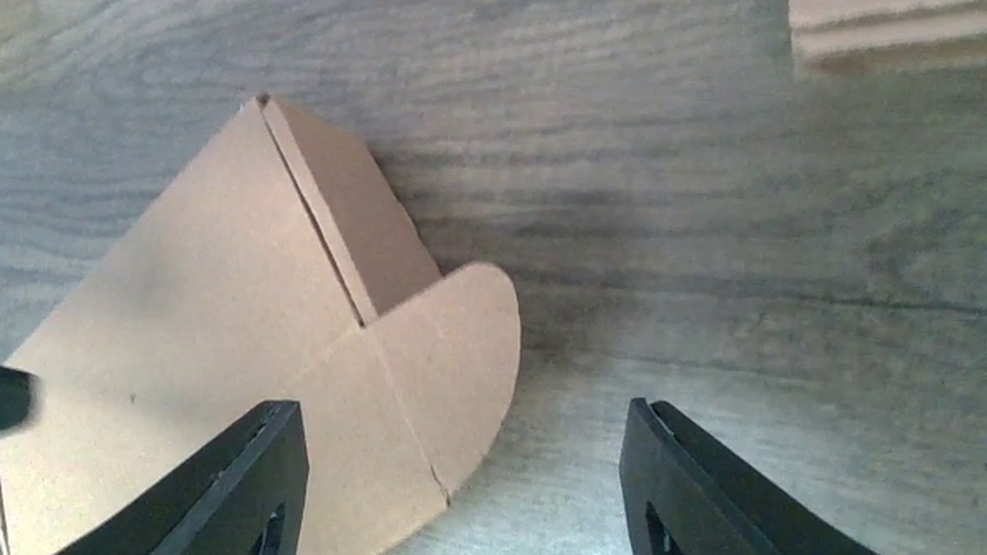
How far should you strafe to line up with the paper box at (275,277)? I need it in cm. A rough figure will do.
left by 5
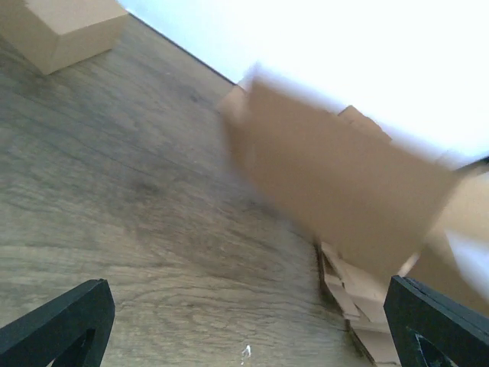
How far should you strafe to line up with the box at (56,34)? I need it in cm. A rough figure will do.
left by 19
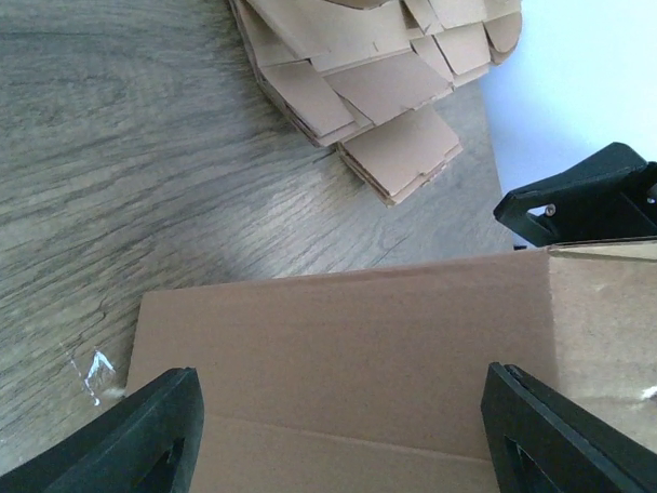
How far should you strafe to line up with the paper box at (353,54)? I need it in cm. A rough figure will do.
right by 1
